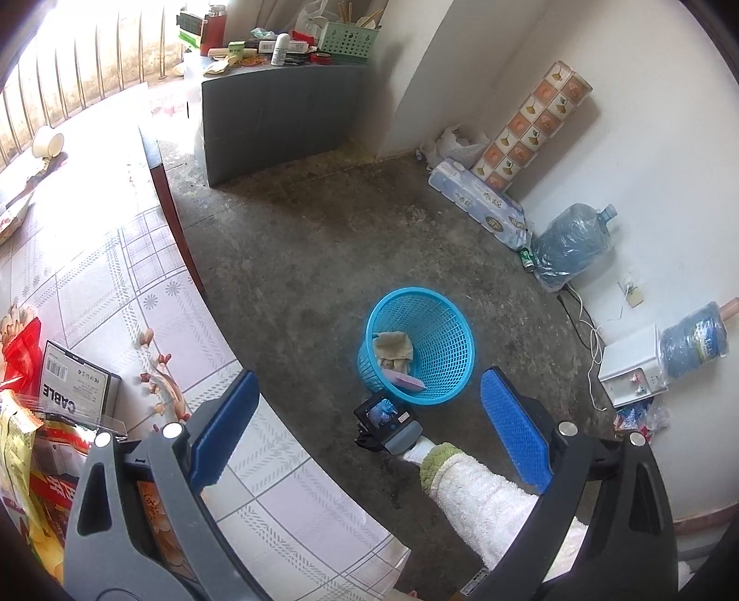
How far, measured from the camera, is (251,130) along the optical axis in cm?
73.5

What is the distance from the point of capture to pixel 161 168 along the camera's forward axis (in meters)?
0.319

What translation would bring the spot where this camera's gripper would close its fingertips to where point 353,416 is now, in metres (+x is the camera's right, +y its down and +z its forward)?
(-0.048, 0.275, 0.543)

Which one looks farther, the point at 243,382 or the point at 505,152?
the point at 505,152

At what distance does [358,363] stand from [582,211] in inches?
42.42

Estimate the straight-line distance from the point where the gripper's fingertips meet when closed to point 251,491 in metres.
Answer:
0.147

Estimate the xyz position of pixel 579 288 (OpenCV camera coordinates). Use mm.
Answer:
(1104, -33, 1221)

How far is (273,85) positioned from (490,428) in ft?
4.050

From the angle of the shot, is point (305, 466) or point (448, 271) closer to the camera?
point (305, 466)

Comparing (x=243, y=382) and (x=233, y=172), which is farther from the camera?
(x=233, y=172)

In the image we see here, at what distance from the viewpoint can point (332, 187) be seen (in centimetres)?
98.5

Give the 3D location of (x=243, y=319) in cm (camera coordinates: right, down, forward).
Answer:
(-33.5, 6.5, 68.8)

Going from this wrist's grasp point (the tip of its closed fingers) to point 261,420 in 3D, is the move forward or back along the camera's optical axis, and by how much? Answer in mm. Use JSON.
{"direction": "forward", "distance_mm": 60}

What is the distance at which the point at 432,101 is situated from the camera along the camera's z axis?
0.969 metres

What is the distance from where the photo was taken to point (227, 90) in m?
0.549

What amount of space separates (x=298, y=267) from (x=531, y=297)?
0.949 meters

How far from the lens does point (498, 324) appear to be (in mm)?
959

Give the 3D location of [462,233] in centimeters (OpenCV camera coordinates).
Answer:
(36.7, -24.8, 110.3)

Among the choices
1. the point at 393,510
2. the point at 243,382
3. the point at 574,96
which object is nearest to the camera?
the point at 243,382

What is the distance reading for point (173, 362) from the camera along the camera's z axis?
0.603 ft

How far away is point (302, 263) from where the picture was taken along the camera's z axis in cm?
81.4

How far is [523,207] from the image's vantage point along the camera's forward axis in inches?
51.24

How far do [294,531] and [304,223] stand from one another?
0.845m

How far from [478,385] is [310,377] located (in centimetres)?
51.5

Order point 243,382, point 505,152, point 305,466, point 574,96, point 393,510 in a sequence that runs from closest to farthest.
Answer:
point 243,382, point 305,466, point 393,510, point 574,96, point 505,152

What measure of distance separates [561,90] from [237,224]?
1276 millimetres

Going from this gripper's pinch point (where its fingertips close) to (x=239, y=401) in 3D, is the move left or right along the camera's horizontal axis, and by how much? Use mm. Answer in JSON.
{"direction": "left", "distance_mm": 49}
